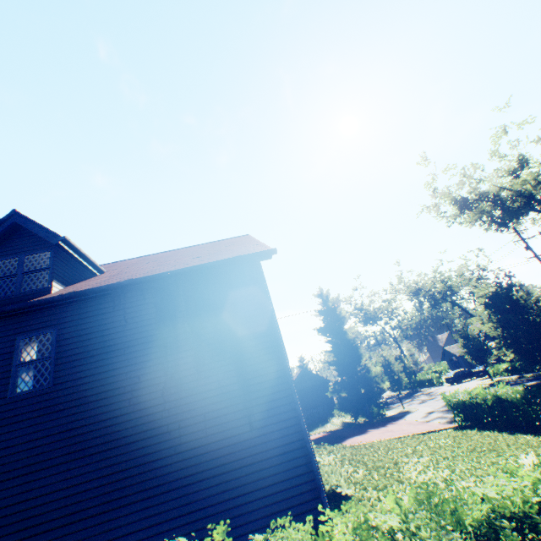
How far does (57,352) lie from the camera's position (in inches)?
291

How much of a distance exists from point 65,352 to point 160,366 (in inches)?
104

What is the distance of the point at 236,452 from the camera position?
646 centimetres

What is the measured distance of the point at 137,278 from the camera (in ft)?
26.2

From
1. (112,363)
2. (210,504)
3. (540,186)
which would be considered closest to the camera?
(210,504)

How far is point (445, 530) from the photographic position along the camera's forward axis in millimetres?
3051

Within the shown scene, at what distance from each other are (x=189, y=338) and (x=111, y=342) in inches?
85.3

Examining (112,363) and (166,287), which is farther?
(166,287)

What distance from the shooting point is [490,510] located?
3.05 m

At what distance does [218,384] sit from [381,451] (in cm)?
1007

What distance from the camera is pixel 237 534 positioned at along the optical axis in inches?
228

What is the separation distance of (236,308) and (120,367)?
11.3ft

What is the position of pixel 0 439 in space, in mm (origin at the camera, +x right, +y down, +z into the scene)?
(-6451, 4048, 6461)

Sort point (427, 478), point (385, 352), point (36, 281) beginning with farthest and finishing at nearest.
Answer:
point (385, 352) → point (36, 281) → point (427, 478)

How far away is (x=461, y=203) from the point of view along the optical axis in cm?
2747

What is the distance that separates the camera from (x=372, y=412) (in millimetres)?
30016

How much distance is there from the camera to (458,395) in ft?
53.9

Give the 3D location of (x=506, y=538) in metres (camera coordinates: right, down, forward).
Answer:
(2.39, 2.71, 2.73)

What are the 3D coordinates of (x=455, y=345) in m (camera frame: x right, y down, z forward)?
(35.48, 14.37, 51.97)

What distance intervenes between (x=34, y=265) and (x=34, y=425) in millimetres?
6234

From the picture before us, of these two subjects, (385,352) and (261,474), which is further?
(385,352)

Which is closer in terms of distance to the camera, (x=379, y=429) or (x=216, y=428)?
(x=216, y=428)

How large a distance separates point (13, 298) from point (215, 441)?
7494mm
